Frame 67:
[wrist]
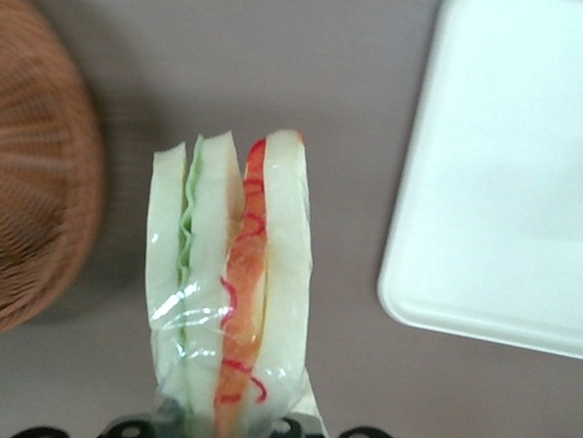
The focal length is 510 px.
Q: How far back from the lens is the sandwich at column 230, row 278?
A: 13.1 centimeters
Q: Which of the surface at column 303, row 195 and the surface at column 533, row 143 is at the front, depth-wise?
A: the surface at column 303, row 195
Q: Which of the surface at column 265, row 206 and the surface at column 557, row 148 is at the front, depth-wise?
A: the surface at column 265, row 206
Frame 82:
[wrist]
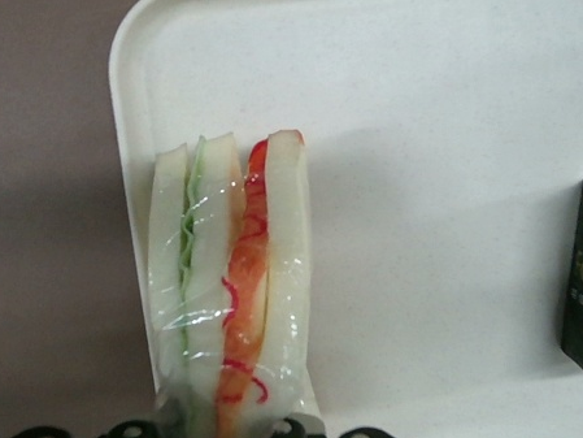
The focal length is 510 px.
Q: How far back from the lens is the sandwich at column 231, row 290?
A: 13.2 centimeters
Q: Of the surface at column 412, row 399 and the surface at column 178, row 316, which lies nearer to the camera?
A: the surface at column 178, row 316
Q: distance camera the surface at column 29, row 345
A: 22.9 centimeters
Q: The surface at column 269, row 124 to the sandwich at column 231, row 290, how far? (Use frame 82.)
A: 9.5 centimeters
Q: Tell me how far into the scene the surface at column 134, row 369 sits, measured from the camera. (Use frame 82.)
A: 23.0 centimeters
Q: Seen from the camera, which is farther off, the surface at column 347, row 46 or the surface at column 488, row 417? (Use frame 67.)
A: the surface at column 488, row 417
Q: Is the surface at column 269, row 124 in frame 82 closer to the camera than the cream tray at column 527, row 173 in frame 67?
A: yes
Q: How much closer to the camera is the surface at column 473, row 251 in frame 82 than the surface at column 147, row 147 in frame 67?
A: 18.1 centimeters
